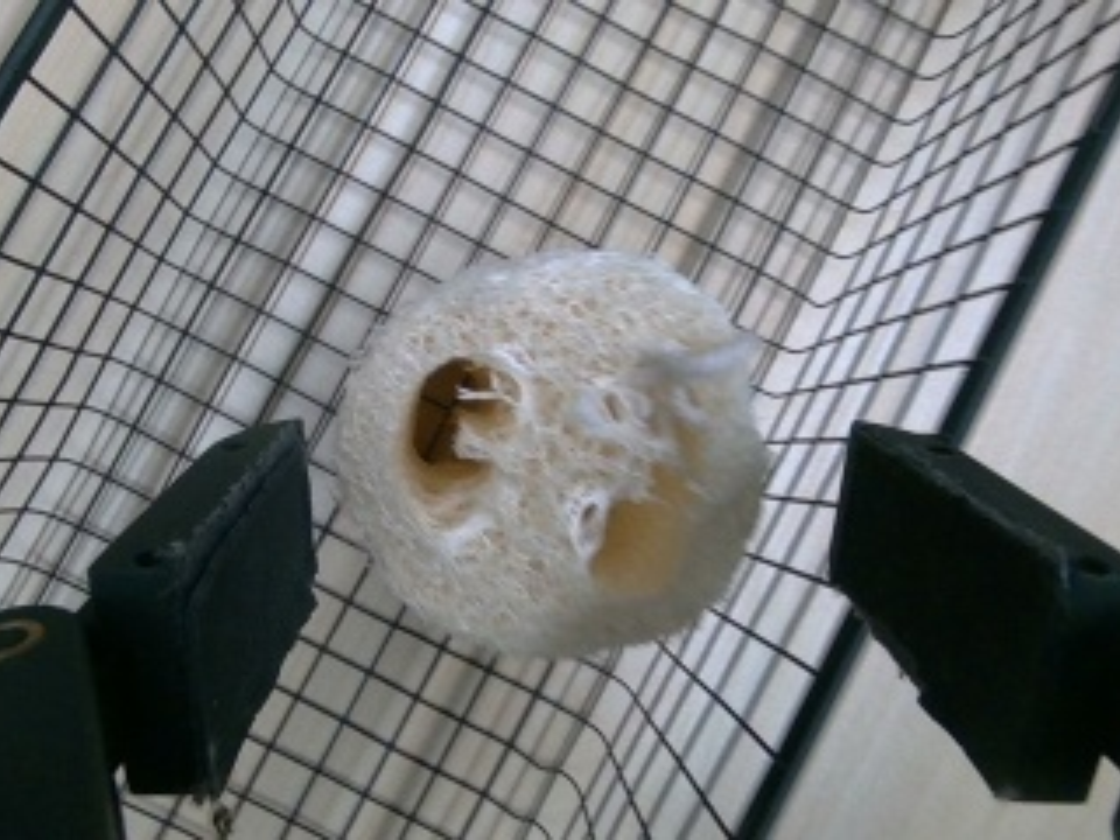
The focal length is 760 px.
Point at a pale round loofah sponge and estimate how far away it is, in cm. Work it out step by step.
Position in the image: (554, 463)
Edges: (346, 487), (751, 425)
Apparent span = sqrt((751 - 346)^2 + (487 - 425)^2) = 410 px
Actual span ≈ 5.4 cm
Distance from the camera = focal length * actual span / apparent span = 760 * 5.4 / 410 = 10.0 cm
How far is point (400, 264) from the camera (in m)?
0.19
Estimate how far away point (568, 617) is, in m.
0.11
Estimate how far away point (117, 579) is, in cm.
6.3
